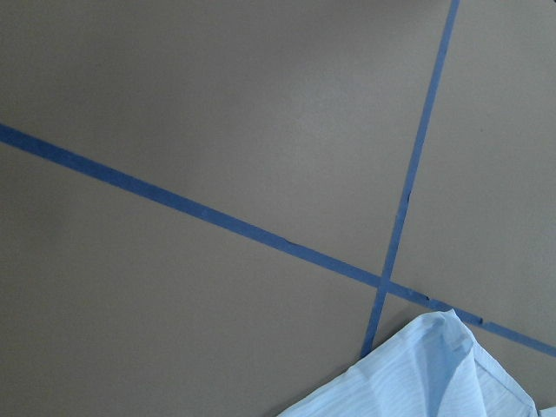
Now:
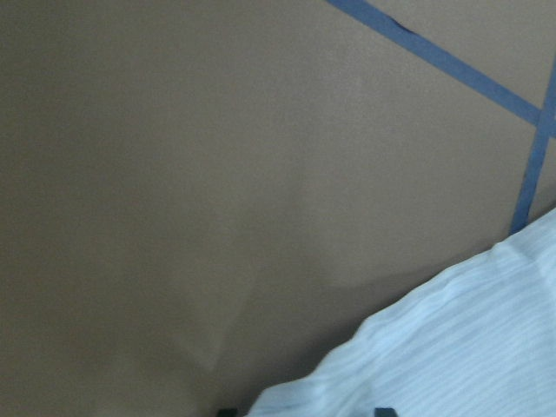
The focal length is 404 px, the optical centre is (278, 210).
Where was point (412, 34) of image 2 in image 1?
[297, 245]
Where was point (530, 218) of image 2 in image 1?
[373, 347]
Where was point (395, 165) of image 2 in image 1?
[286, 328]
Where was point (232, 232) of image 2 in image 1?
[187, 383]
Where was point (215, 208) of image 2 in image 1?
[177, 370]
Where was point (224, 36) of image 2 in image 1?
[182, 268]
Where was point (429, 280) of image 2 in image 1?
[308, 394]
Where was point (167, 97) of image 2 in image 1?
[149, 310]
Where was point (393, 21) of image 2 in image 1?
[285, 240]
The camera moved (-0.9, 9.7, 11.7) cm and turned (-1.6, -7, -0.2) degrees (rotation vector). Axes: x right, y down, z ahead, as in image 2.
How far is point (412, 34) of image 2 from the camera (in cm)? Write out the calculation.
Match in image 1: (297, 245)
Lens distortion: small
Without the rotation = (297, 245) rotated by (1.6, 7, 0.2) degrees = (347, 234)
Shift in y = 234 − 34 = 200 px
Pixels from centre = 234 − 210 = 24 px
Depth = (focal length × move down − pixels from centre × move ahead) ÷ shift = (404 × 9.7 − 24 × 11.7) ÷ 200 = (3918.8 − 280.8) ÷ 200 = 3638 ÷ 200 = 18.2 cm
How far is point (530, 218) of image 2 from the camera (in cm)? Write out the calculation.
Match in image 1: (373, 347)
Lens distortion: small
Without the rotation = (373, 347) rotated by (1.6, 7, 0.2) degrees = (425, 340)
Shift in y = 340 − 218 = 122 px
Pixels from centre = 340 − 210 = 130 px
Depth = (focal length × move down − pixels from centre × move ahead) ÷ shift = (404 × 9.7 − 130 × 11.7) ÷ 122 = (3918.8 − 1521) ÷ 122 = 2397.8 ÷ 122 = 19.7 cm
